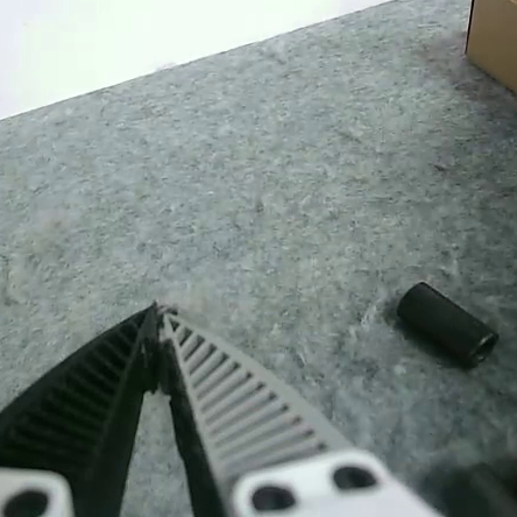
Prompt: Any idea how wide the lone black sleeve is (cm)? Round it. Number only.
Response: 2

Prompt: camera to the lone black sleeve distance pls
Measure in cm. Round it. Number only.
Response: 20

